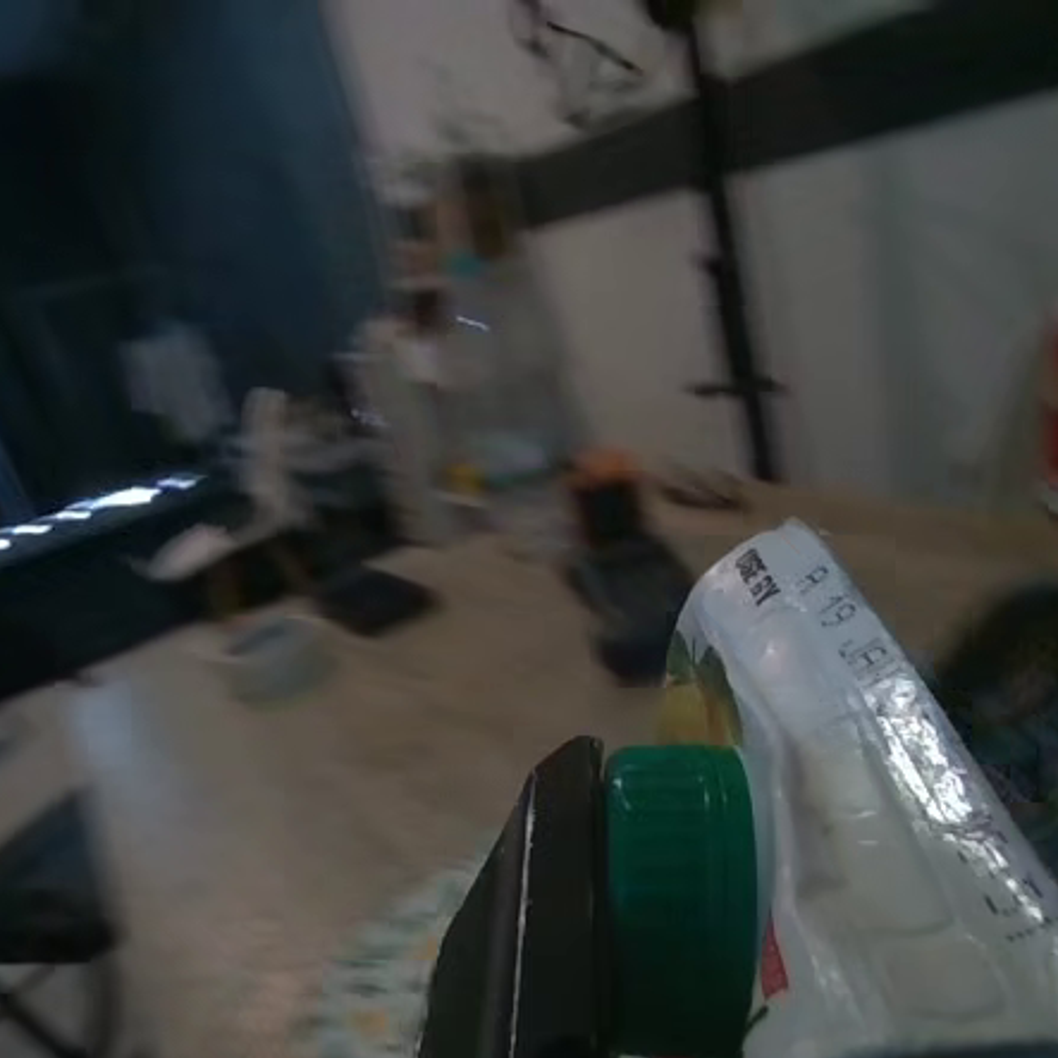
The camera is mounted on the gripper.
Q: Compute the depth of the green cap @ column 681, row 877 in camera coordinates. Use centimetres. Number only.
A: 7.7
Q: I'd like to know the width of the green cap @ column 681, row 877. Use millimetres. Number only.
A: 11
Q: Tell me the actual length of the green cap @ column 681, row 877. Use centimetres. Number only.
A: 2.5
